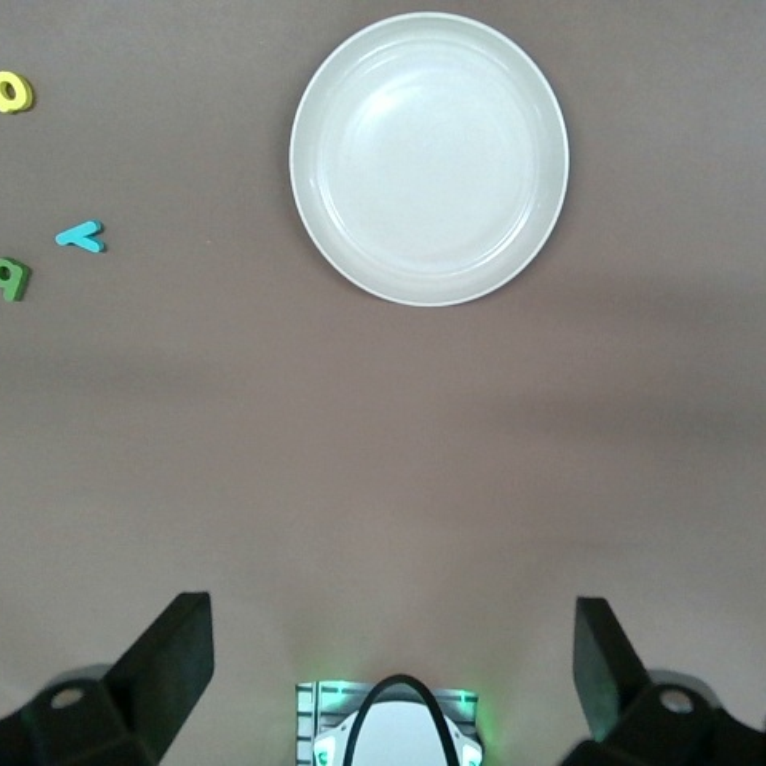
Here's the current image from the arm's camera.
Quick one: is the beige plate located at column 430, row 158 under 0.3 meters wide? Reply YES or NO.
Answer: YES.
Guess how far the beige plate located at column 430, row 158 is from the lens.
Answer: The beige plate located at column 430, row 158 is at a depth of 45.2 centimeters.
